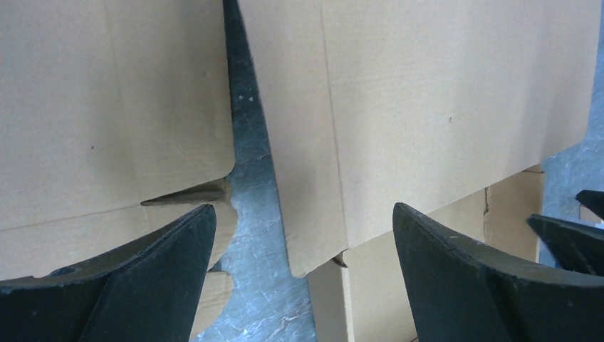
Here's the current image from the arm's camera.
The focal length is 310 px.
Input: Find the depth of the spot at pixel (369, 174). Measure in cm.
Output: About 19.5 cm from the camera.
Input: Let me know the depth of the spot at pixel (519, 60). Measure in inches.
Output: Its depth is about 10.4 in.
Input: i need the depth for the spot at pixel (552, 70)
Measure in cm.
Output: 29.5 cm from the camera.
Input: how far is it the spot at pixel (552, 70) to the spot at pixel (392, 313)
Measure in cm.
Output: 29.2 cm or so.
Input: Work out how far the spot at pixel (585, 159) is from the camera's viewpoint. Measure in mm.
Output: 512 mm, roughly.
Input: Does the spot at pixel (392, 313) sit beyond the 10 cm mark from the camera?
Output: Yep.
